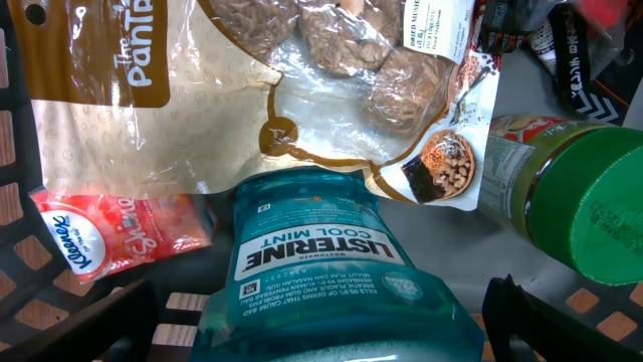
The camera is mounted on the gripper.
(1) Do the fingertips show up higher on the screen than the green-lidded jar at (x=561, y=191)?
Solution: No.
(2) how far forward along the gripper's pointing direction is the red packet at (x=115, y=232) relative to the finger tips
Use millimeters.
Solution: 62 mm.
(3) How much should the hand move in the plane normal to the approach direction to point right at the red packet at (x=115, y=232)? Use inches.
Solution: Left: 4.0 in, down: 0.8 in.
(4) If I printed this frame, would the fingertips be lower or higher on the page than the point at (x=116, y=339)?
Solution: Higher.
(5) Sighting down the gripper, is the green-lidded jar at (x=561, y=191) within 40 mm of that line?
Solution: No.
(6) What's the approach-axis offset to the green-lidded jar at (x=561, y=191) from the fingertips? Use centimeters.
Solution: 4.8 cm.
